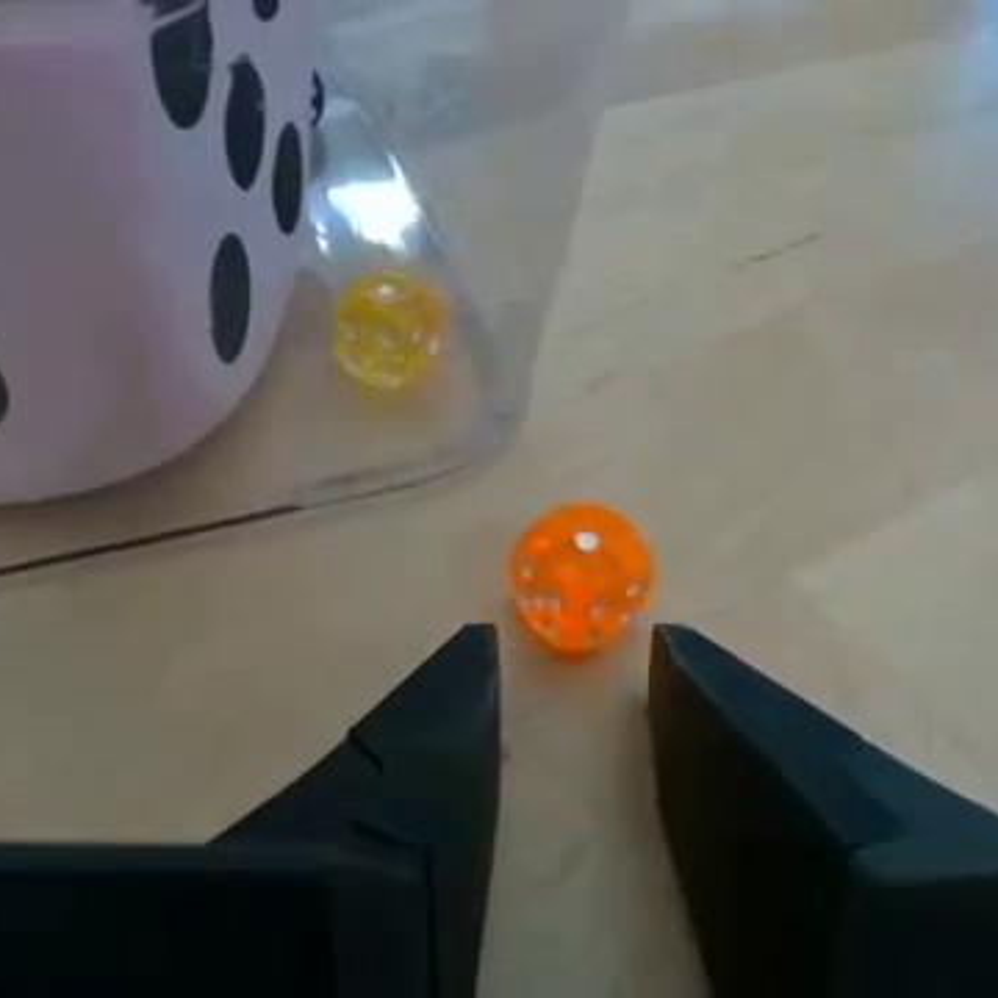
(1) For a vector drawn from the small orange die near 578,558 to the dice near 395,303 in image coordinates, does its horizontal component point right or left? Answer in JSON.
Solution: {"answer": "left"}
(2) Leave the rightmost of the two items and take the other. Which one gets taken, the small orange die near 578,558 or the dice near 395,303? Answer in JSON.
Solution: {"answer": "the dice"}
